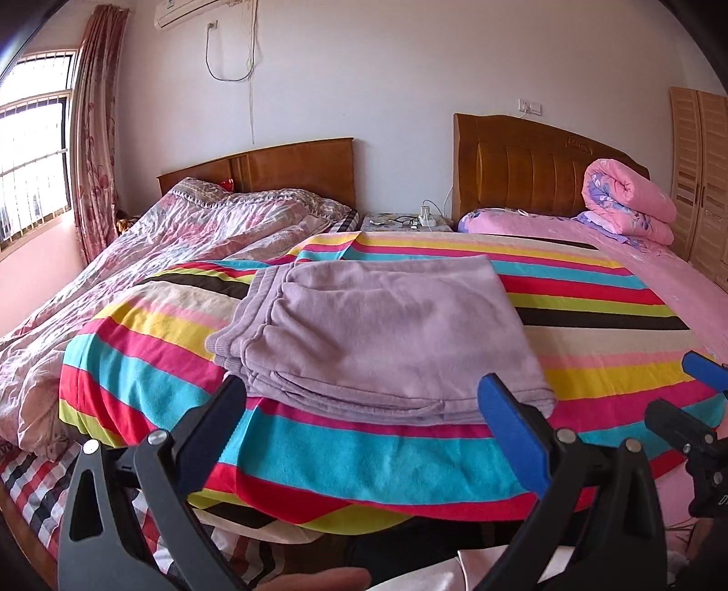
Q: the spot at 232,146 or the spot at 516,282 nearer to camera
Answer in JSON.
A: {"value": "spot at 516,282"}
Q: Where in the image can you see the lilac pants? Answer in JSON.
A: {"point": [377, 336]}
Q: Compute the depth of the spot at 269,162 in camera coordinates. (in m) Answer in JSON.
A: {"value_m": 1.6}
